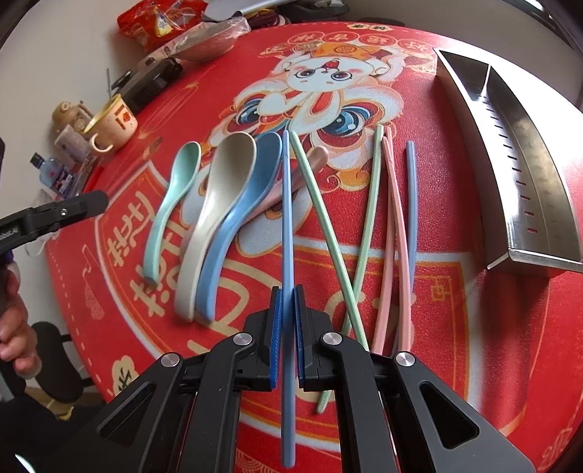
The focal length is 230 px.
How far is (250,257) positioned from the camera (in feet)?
0.539

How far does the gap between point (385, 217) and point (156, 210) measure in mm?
220

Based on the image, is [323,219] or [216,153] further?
[216,153]

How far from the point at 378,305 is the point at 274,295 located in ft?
0.211

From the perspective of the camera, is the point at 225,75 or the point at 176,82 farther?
the point at 176,82

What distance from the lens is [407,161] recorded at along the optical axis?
0.520ft

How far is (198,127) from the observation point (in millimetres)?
262

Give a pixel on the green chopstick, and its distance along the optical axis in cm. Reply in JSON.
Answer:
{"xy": [328, 231], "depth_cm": 14.0}

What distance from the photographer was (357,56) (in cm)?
25.6

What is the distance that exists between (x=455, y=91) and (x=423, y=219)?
15.3 cm

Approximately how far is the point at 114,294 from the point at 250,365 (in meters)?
0.212

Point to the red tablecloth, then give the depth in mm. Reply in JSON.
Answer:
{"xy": [459, 328], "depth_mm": 107}

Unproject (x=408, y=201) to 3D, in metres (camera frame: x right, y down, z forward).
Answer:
(0.082, -0.025, 0.147)

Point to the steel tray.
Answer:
[530, 171]

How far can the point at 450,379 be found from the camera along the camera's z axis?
0.095 metres

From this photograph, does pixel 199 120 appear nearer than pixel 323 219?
No

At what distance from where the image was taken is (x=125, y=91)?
1.151ft

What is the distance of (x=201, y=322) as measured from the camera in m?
0.153

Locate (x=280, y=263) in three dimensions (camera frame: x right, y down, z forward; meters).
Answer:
(-0.007, 0.018, 0.156)

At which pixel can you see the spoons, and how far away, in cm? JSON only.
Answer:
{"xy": [231, 201], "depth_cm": 16.0}

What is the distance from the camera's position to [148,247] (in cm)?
17.4
